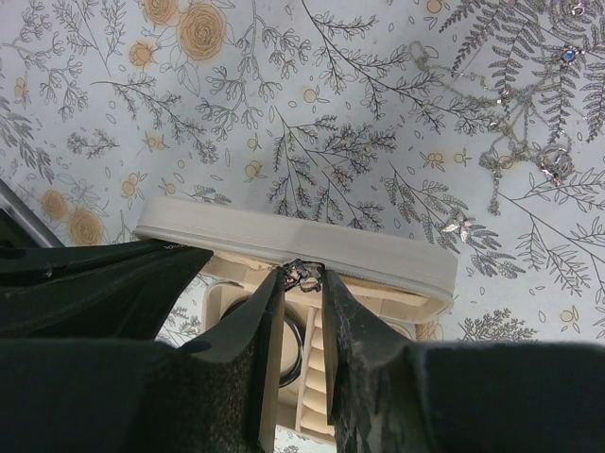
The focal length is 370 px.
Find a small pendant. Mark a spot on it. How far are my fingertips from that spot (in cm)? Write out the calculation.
Where the fingertips would meet: at (304, 277), depth ~ 14.9 cm
Small pendant: at (555, 160), depth ~ 22.1 cm
Ahead = object depth - fingertip depth = 22.1 - 14.9 = 7.2 cm
Right of the fingertips ~ 15.1 cm
Down from the fingertips ~ -6.1 cm
Distance = sqrt(ahead**2 + right**2 + down**2) = sqrt(7.2**2 + 15.1**2 + (-6.1)**2) = 17.8 cm
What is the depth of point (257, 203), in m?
0.28
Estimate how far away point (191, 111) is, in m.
0.28
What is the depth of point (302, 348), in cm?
27.9
